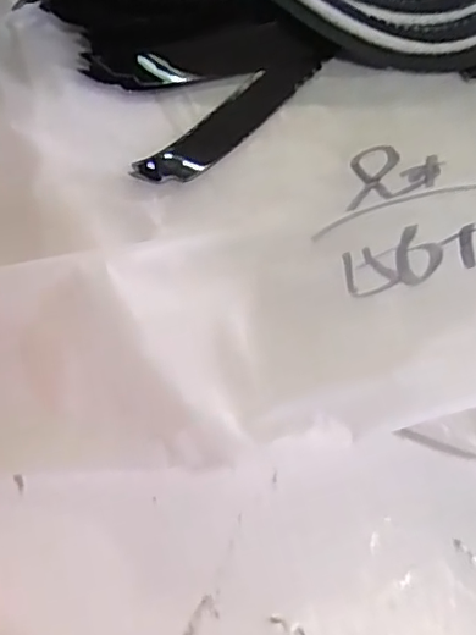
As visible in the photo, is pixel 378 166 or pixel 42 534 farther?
pixel 378 166

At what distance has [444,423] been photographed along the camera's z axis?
0.220m

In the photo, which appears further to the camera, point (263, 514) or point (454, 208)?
point (454, 208)

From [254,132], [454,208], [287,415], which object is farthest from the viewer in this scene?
[254,132]

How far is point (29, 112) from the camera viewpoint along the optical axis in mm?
241

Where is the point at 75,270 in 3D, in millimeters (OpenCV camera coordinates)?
(-50, -15, 211)

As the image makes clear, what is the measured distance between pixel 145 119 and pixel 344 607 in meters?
0.175

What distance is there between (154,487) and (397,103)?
17.3 centimetres

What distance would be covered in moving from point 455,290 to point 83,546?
13.0cm

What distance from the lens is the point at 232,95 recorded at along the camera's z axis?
269 millimetres

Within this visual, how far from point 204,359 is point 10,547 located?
0.080 meters

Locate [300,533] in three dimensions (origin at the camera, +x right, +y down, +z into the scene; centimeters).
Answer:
(1.8, 6.3, 21.4)

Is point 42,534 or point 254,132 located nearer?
point 42,534

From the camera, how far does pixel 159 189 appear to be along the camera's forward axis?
240 mm

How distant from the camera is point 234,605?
205 millimetres

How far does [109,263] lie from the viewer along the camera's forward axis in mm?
211

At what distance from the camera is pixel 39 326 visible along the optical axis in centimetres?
21.0

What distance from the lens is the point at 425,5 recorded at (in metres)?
0.283

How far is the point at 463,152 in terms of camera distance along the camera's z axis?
263 millimetres

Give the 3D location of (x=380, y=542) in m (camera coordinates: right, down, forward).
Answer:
(0.041, 0.066, 0.216)

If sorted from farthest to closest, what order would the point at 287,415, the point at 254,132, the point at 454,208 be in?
1. the point at 254,132
2. the point at 454,208
3. the point at 287,415

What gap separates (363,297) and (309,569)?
0.081m

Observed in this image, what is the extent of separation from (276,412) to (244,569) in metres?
0.050
